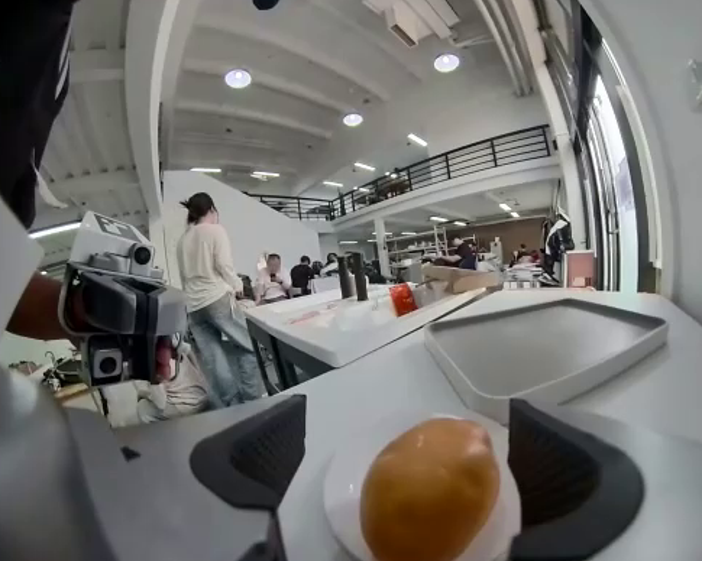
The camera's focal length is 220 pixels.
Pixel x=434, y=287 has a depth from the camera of 764 millimeters.
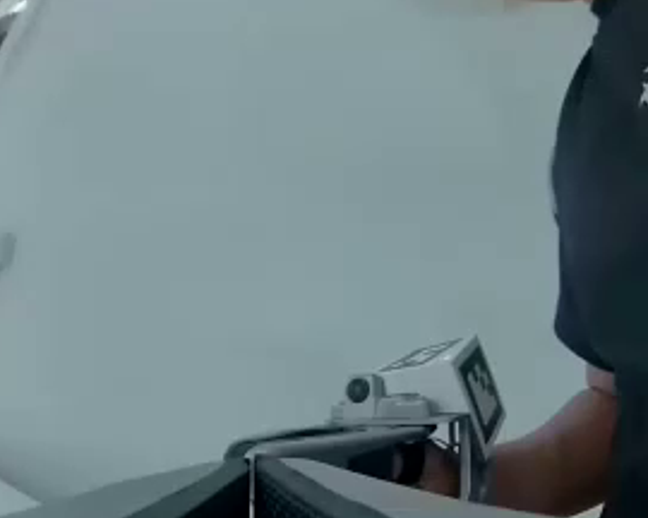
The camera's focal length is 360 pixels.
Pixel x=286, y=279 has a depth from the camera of 662 millimeters.
